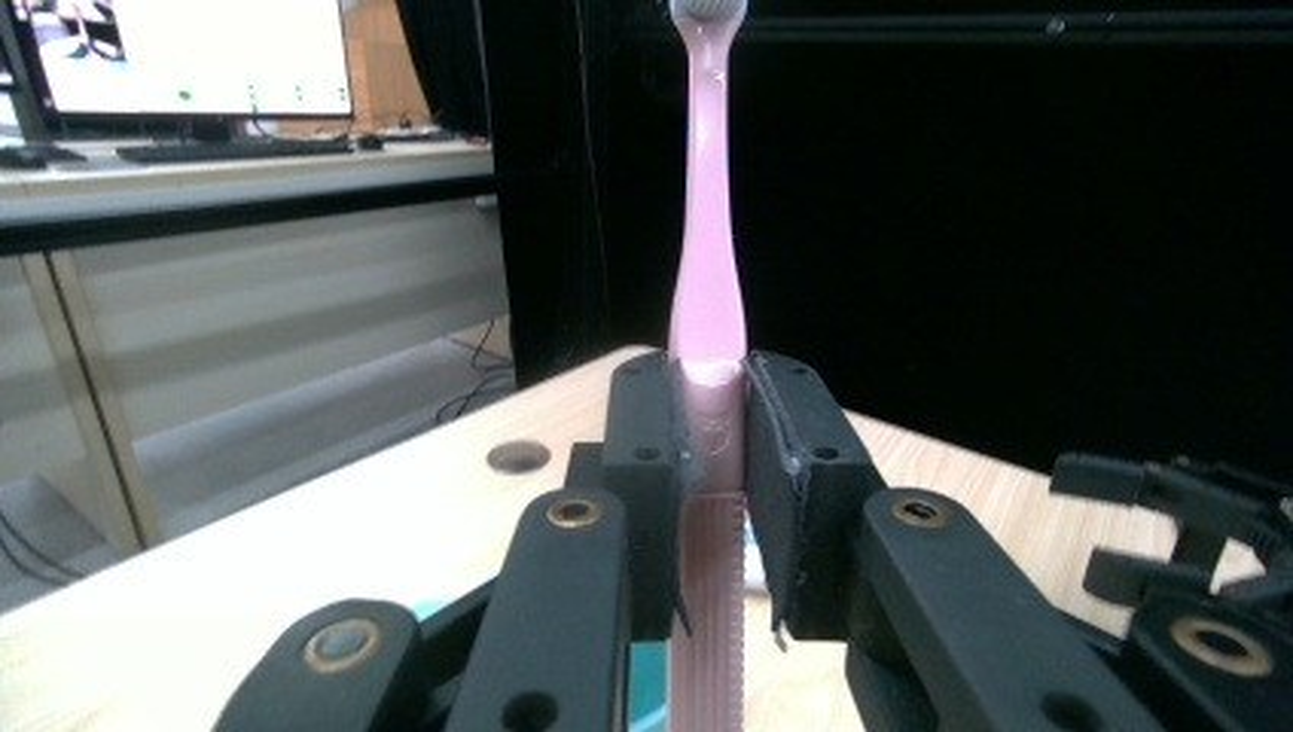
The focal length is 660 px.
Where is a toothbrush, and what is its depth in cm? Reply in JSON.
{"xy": [705, 324], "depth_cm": 10.6}
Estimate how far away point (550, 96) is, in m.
1.365
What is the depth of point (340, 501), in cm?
45.2
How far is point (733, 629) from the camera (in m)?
0.100
